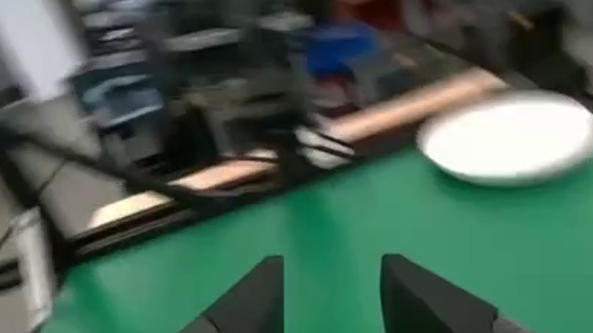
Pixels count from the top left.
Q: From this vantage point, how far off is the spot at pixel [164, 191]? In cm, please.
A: It's about 65.0 cm away.
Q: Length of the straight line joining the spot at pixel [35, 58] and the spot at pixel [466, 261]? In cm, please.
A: About 411.5 cm.
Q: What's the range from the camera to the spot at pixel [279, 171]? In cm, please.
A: The spot at pixel [279, 171] sits about 67.5 cm away.
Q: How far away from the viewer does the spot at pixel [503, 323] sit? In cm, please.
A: Roughly 7.1 cm from the viewpoint.
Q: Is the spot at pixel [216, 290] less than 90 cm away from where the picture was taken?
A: yep
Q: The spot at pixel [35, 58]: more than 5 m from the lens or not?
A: nope
